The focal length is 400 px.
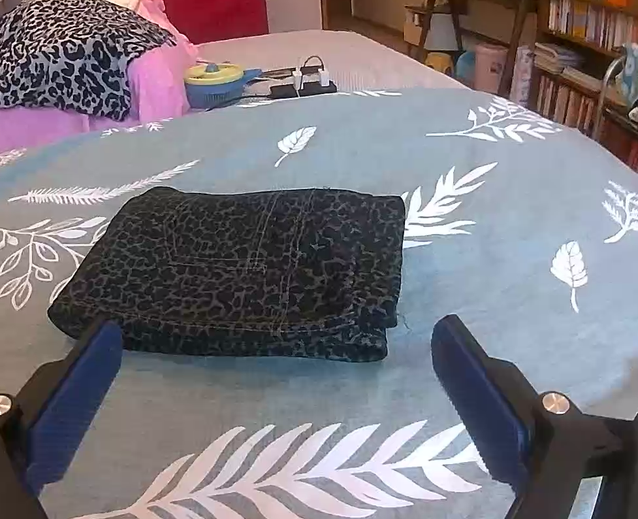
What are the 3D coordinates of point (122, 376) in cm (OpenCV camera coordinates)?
(-15.6, 10.0, 29.2)

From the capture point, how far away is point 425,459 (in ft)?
0.776

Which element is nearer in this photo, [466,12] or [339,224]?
[339,224]

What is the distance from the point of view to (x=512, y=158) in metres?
0.527

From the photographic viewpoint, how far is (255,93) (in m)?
1.274

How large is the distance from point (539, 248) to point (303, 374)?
0.284m

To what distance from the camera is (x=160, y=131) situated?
599 mm

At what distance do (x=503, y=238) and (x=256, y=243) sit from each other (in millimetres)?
264

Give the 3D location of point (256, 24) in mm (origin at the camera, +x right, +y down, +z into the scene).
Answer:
(-467, -1884, 2824)

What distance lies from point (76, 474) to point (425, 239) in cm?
38.4

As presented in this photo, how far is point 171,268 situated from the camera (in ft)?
1.119

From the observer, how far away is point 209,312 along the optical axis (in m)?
0.303

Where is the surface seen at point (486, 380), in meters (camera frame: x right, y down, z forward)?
(0.041, 0.030, 0.088)

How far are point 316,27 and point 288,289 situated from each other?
372.2cm

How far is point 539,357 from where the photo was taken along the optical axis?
0.294 metres

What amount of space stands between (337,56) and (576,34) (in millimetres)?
1413

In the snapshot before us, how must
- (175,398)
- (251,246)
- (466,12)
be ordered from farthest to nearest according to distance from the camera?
(466,12), (251,246), (175,398)

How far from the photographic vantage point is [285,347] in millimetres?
293

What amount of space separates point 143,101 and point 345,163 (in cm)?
64.5

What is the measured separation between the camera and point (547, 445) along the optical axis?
0.064m

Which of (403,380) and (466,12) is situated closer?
(403,380)

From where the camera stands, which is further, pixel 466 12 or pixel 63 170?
pixel 466 12

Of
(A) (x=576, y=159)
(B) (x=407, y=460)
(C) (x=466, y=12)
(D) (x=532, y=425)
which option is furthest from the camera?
(C) (x=466, y=12)
